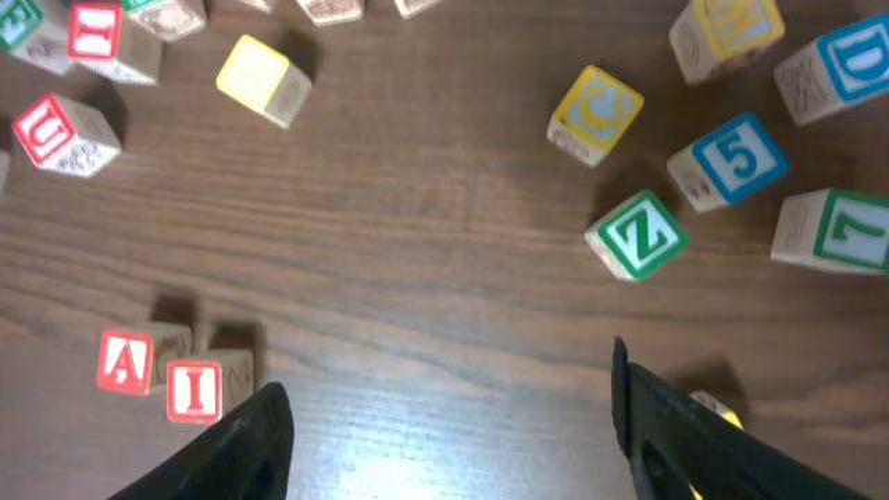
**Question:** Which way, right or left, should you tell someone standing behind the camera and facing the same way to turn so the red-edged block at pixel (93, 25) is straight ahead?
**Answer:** left

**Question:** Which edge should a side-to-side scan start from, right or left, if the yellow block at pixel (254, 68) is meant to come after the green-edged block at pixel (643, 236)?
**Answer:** right

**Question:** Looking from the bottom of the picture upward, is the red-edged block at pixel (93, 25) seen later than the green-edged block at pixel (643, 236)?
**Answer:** yes

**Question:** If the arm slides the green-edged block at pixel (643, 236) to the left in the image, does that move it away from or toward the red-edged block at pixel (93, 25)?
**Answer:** toward

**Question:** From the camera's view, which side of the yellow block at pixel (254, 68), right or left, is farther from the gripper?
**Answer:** left

